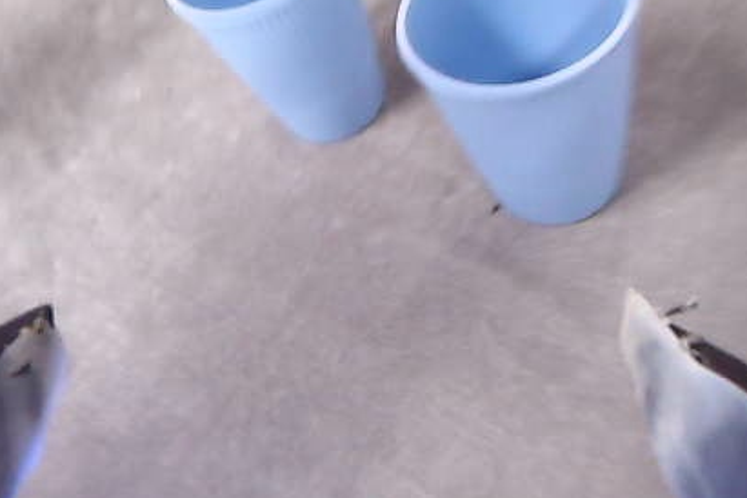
- Give the vertical distance between the gripper's pointing direction and the cup at column 517, row 19 in the hand-mounted camera view. Use millimetres. No need to be exact. Tell me briefly.
- Move 11 mm up.
- How deep is the cup at column 517, row 19 relative to the fingertips, in the gripper's pointing direction? Use millimetres. No need to be exact. Tell me briefly.
- That'd be 212 mm.
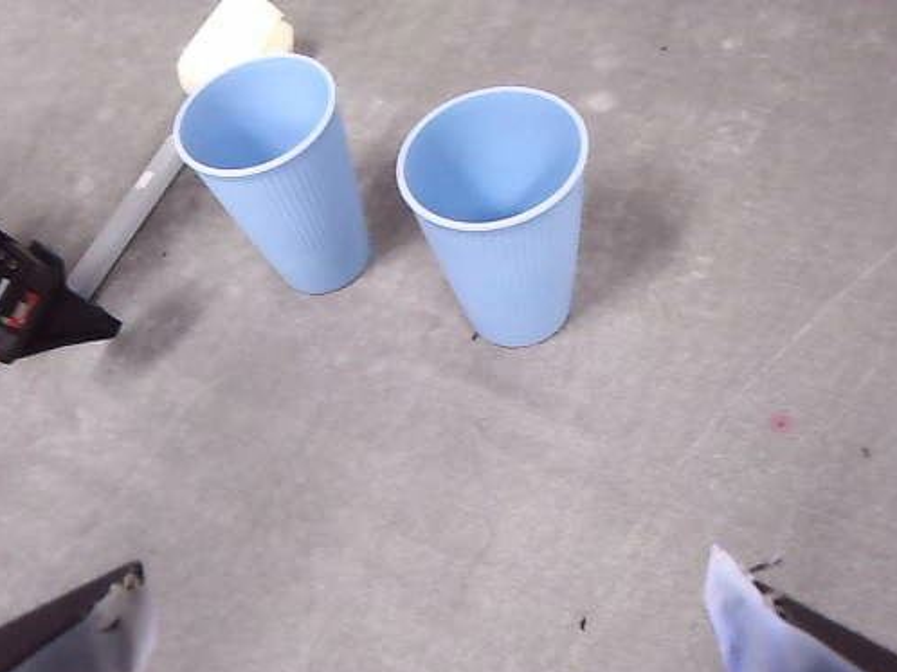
- Give the vertical distance between the gripper's pointing direction and the blue ribbed cup at column 258, row 130 in the hand-mounted camera view. Use millimetres. No need to be exact. Tell me briefly.
- Move 64 mm up.
- How deep is the blue ribbed cup at column 258, row 130 relative to the fingertips, in the gripper's pointing direction? Use millimetres. No need to be exact. Tell me briefly.
- That'd be 347 mm.
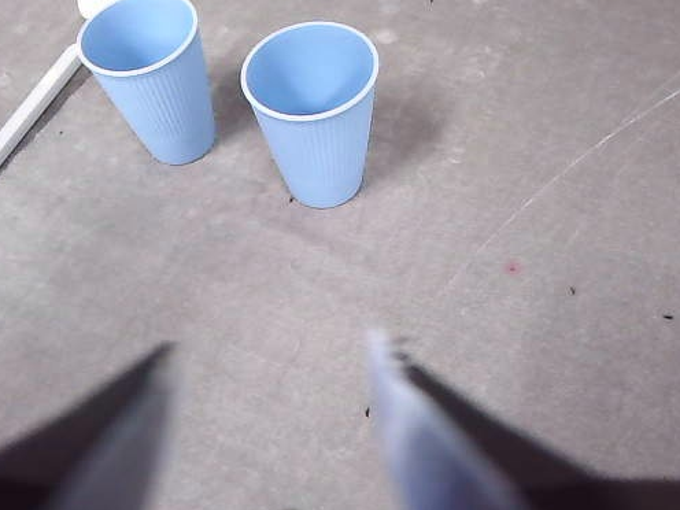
- Give the vertical distance between the gripper's pointing direction and the blue ribbed cup at column 139, row 45 in the hand-mounted camera view. Use millimetres. No need to be exact. Tell me briefly.
- Move 40 mm up.
- How deep is the blue ribbed cup at column 139, row 45 relative to the fingertips, in the gripper's pointing direction? Use millimetres. No need to be exact. Tell me briefly.
- That'd be 358 mm.
